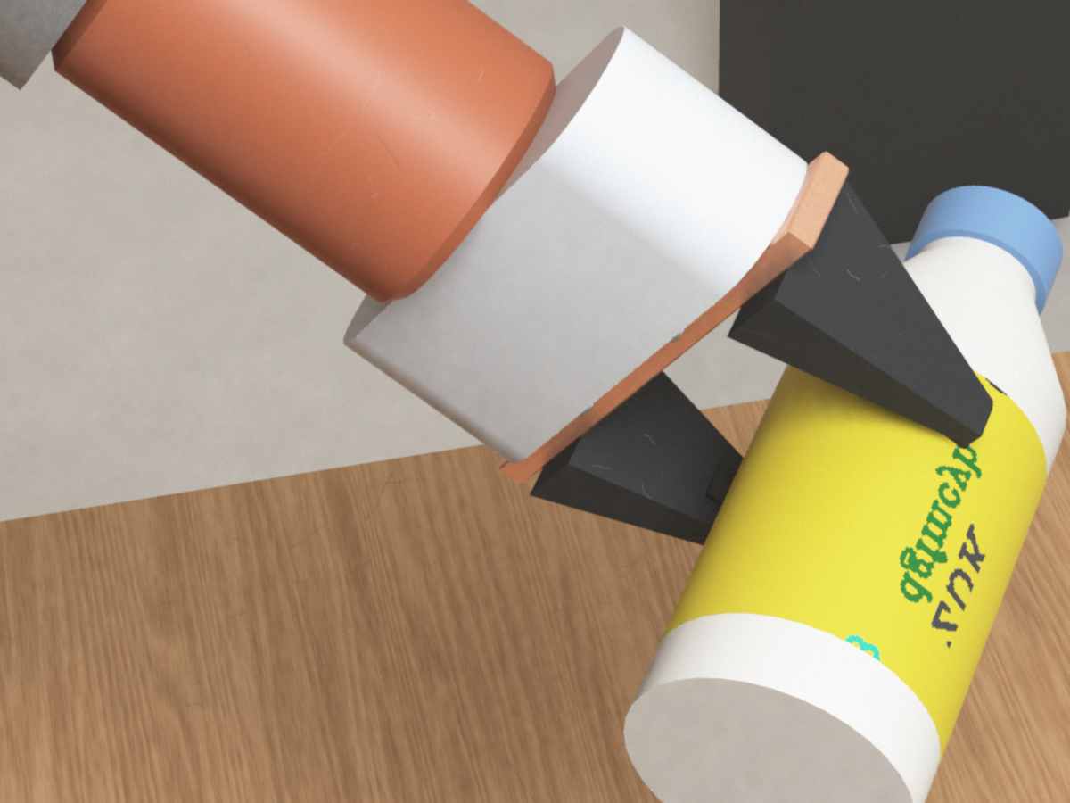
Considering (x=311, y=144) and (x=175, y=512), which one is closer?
(x=311, y=144)

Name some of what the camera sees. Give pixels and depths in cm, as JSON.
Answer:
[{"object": "bottle", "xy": [863, 552], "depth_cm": 58.5}]

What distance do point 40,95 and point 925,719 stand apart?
1708 mm

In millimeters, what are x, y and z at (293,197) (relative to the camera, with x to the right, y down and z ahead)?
(-44, -37, 587)

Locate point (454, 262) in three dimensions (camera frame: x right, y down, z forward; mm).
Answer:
(-15, -26, 601)

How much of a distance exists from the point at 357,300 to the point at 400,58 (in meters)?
1.474

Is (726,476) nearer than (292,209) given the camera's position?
No

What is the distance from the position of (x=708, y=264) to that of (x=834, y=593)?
63mm

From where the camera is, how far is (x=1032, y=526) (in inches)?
34.86

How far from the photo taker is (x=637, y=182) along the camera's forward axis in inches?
22.43

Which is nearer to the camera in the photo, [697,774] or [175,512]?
[697,774]

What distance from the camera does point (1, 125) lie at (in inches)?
86.34

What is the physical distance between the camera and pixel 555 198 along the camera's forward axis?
57.7 centimetres

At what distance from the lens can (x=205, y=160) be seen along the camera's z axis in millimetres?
590

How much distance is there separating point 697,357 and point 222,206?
0.342 meters

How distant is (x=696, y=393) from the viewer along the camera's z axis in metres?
1.978

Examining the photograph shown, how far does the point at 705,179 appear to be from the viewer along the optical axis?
571 millimetres

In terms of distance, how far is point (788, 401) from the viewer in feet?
2.035
